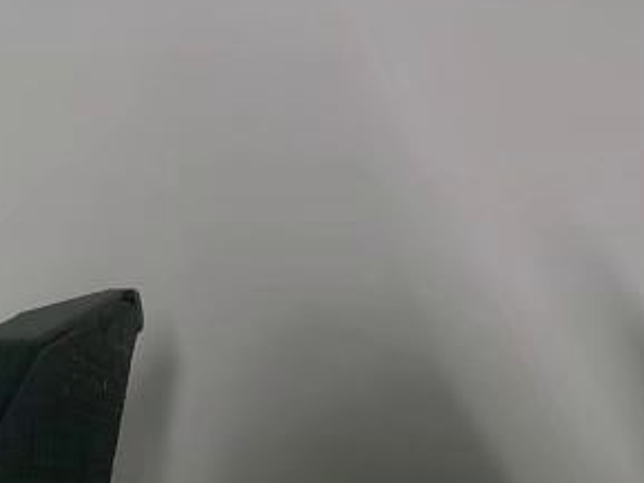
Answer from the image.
What depth does the camera see the spot at x=306, y=247 at? Round it. Spell it out.

Fourteen centimetres.

Work out how far the spot at x=317, y=227 is from the spot at x=293, y=444. Round it. Spell it out.

Four centimetres.

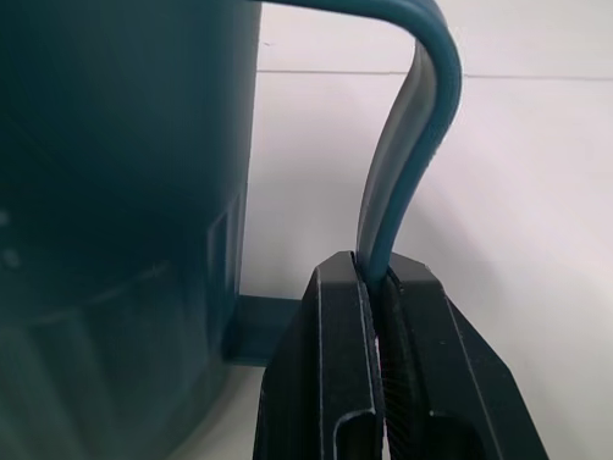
What depth does the camera see the spot at x=468, y=286 at? Round it. Spell it out.

Fourteen centimetres.

Work out how far the spot at x=83, y=422 is from the spot at x=468, y=286. Round it. Spell it out.

Eleven centimetres.

